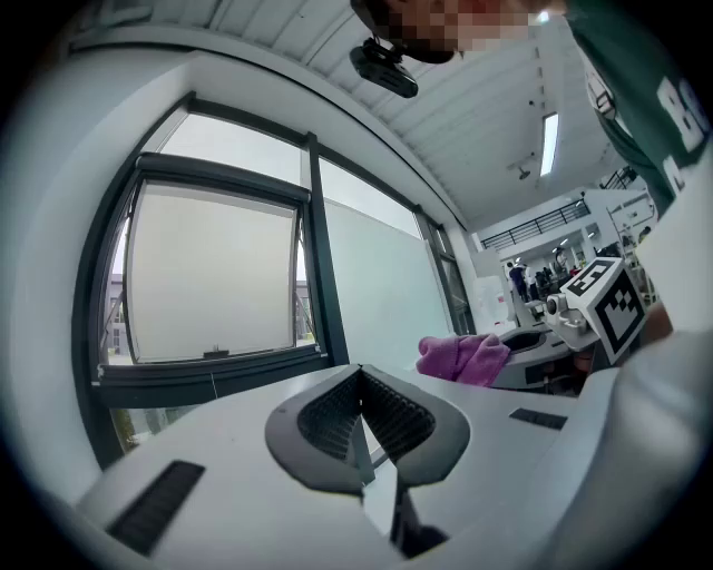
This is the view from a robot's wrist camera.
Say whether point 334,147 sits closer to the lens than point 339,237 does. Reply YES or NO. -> NO
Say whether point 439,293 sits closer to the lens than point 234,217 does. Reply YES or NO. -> NO
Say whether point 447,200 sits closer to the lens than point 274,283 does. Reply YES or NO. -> NO
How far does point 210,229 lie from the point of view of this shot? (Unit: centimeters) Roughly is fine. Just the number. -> 57
